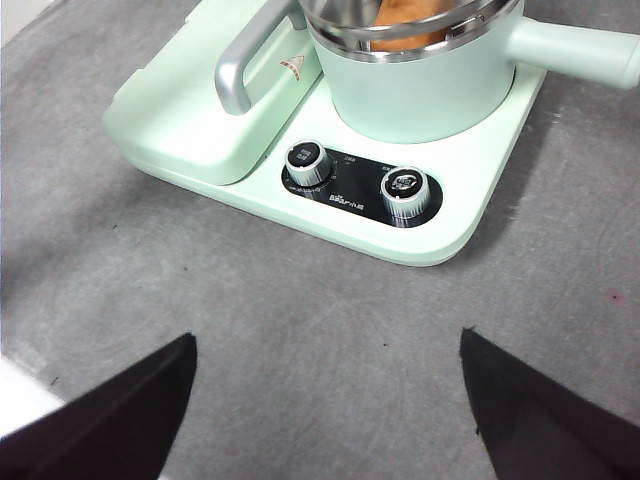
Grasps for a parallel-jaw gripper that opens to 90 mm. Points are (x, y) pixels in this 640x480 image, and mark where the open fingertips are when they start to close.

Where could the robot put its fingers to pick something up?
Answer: [[368, 203], [445, 189]]

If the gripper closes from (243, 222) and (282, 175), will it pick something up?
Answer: No

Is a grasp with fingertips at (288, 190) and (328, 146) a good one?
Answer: Yes

